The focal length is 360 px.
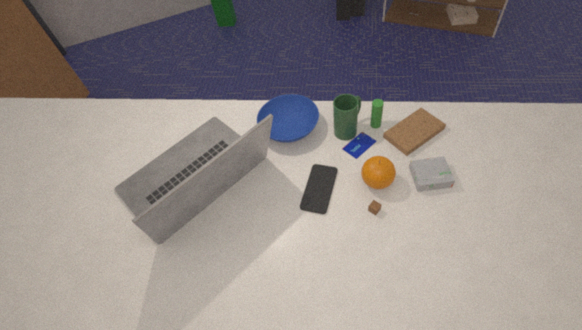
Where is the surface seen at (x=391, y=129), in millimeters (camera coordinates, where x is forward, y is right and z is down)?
(986, 277, -97)

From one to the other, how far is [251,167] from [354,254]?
0.354 m

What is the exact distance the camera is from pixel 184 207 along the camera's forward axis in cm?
80.7

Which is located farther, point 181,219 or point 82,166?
point 82,166

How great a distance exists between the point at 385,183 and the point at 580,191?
45.1 cm

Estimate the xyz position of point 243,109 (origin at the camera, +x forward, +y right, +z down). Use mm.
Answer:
(1132, -151, -175)

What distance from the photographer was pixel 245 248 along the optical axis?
847mm

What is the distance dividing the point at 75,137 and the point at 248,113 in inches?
22.05

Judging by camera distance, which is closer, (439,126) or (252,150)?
(252,150)

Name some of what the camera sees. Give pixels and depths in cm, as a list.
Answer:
- mug (346, 118): 93.8 cm
- phone (318, 189): 91.2 cm
- cylinder (377, 113): 97.5 cm
- bowl (289, 117): 108.1 cm

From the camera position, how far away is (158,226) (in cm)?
77.8

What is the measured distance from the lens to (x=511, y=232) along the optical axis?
796 millimetres

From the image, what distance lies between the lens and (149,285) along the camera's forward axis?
81.9 cm

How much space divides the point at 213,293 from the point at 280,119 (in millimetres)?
530

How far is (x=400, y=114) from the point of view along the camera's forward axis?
1044mm

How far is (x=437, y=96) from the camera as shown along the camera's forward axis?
2.221m

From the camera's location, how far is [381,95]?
7.494 feet

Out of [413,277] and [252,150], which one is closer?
[413,277]
